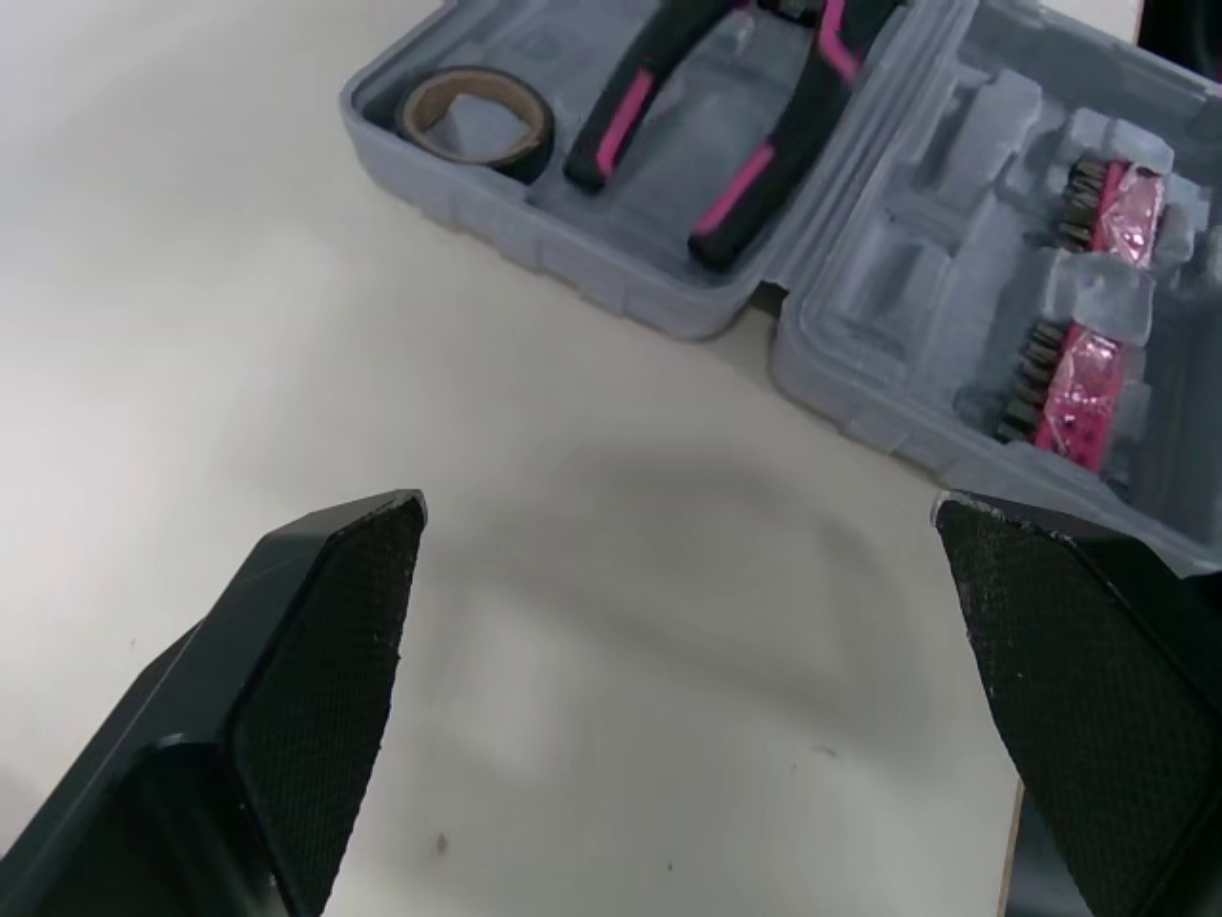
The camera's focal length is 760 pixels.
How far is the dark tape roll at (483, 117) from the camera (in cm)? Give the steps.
Real size ~ 4.3 cm
Opposite edges: (405, 95), (553, 138)
Apparent size = sqrt((553 - 405)**2 + (138 - 95)**2) = 154 px
Depth = focal length * real size / apparent size = 760 * 4.3 / 154 = 21.2 cm
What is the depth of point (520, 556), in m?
0.163
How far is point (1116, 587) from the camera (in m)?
0.068
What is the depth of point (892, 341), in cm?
19.8
